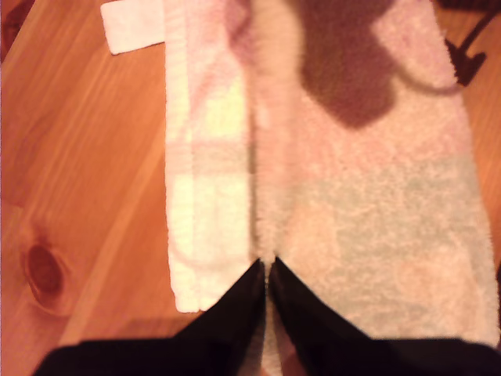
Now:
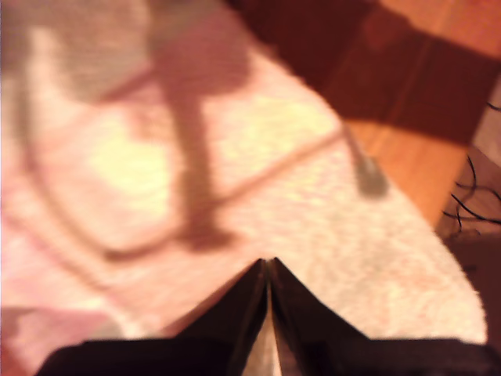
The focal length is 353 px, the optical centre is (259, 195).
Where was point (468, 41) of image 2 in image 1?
out of view
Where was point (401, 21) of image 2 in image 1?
out of view
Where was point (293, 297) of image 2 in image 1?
on the gripper
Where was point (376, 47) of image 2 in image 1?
out of view
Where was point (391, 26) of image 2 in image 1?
out of view
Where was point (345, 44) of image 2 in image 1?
out of view
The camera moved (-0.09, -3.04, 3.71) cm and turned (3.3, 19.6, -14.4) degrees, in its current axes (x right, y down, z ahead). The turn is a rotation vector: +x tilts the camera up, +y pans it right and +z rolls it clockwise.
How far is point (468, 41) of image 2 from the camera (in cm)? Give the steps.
Same point in image 1: out of view, so can't triangulate
Depth by eye ≈ 20.6 cm
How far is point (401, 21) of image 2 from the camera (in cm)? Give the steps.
Same point in image 1: out of view, so can't triangulate
Depth by eye ≈ 19.2 cm
